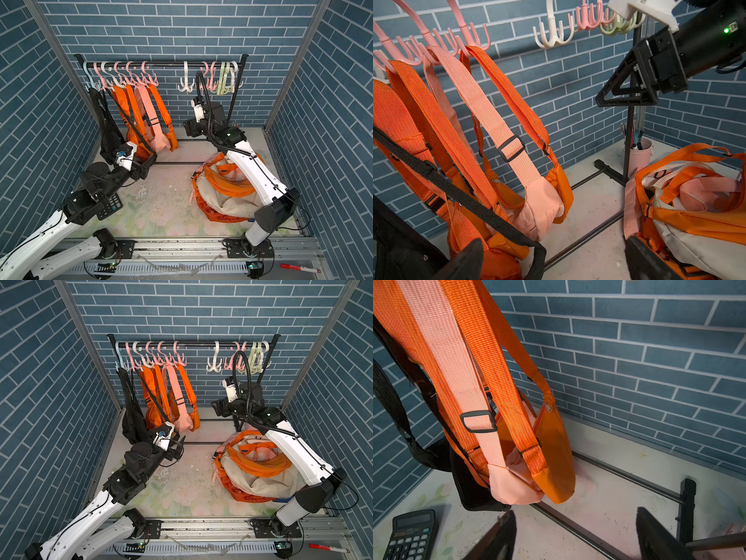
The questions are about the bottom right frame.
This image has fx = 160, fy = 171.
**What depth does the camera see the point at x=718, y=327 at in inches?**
10.3 inches

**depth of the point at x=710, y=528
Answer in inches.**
13.6 inches

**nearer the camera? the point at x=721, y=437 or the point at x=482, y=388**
the point at x=482, y=388

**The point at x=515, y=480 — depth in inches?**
9.8 inches

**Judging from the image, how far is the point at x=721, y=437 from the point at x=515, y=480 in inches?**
19.9 inches

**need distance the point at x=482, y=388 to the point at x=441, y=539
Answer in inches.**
19.0 inches

